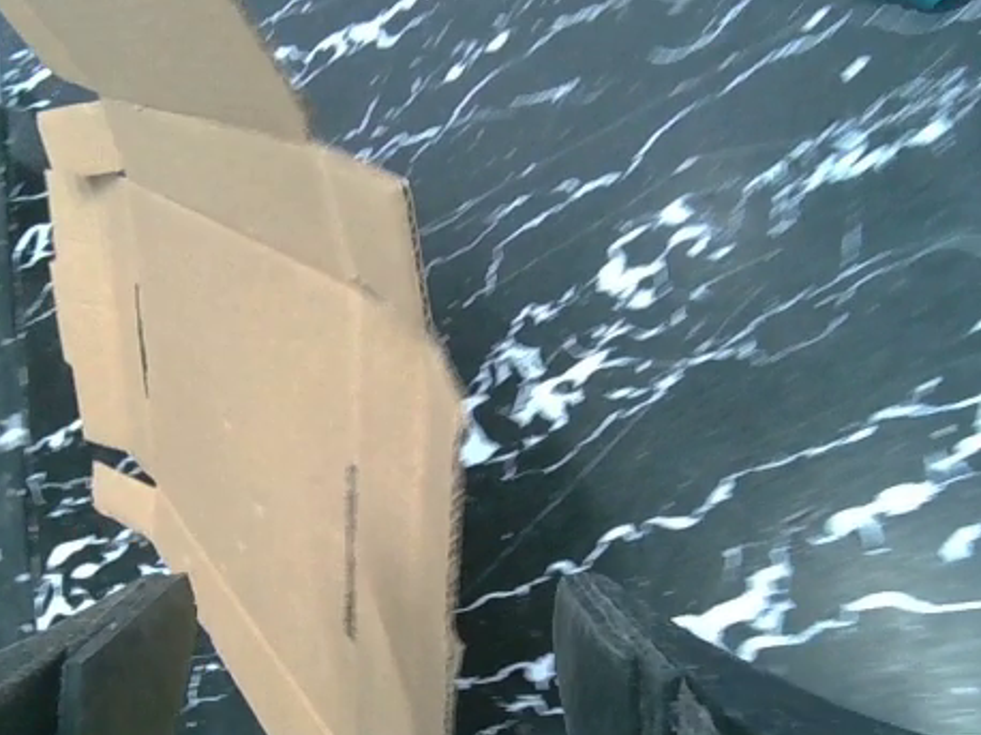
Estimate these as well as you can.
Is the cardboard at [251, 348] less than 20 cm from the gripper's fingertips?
Yep

